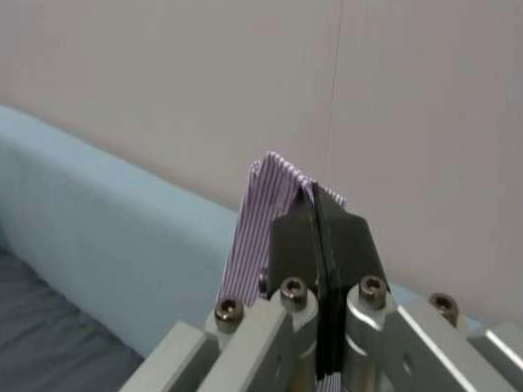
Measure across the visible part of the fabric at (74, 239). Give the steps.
Physical size ≈ 40.9 cm
Opposite edges: (52, 286), (113, 157)
Size in the image = √((113 - 52)² + (286 - 157)²) = 143 px
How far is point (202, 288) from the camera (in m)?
0.711
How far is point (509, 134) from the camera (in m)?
0.478
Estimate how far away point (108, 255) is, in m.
0.848
